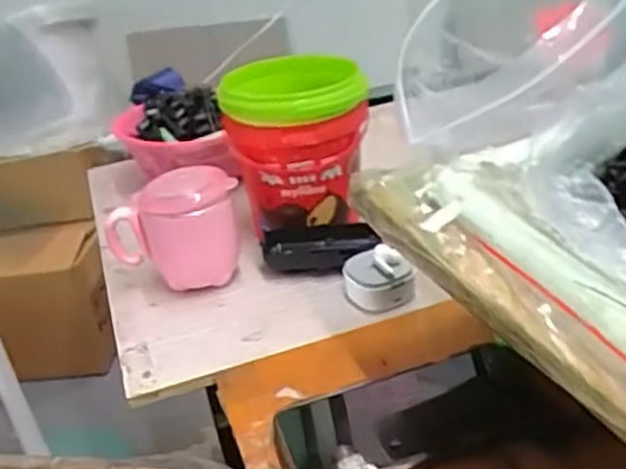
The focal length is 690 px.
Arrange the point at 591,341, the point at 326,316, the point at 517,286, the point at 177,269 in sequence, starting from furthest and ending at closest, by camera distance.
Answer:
the point at 177,269 → the point at 326,316 → the point at 517,286 → the point at 591,341

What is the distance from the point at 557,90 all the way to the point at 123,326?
390 millimetres

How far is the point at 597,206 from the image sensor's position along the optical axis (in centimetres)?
33.1

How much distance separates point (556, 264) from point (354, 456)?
131mm

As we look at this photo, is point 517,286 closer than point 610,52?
Yes

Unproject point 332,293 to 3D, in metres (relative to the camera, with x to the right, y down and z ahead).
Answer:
(0.016, 0.050, 0.581)

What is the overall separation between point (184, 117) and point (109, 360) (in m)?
1.02

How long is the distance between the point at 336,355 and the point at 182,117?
396 mm

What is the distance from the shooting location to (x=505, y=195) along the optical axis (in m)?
0.37

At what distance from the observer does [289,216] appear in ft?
2.10

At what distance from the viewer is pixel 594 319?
279 millimetres

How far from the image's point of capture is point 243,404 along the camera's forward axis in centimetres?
47.8

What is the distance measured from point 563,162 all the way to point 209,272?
0.34 meters

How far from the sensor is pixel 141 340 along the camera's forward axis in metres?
0.56

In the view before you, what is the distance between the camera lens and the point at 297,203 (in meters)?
0.63

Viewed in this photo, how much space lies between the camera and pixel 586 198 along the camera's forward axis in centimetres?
34.2

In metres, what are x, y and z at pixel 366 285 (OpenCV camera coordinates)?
(0.044, 0.041, 0.559)

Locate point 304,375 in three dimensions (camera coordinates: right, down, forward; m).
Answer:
(-0.006, 0.105, 0.510)

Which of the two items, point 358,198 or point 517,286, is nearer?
point 517,286

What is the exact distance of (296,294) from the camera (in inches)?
23.35

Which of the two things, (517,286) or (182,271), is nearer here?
(517,286)

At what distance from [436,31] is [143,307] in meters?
0.35

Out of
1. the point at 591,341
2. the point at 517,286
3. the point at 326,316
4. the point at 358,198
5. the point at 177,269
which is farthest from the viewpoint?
the point at 177,269
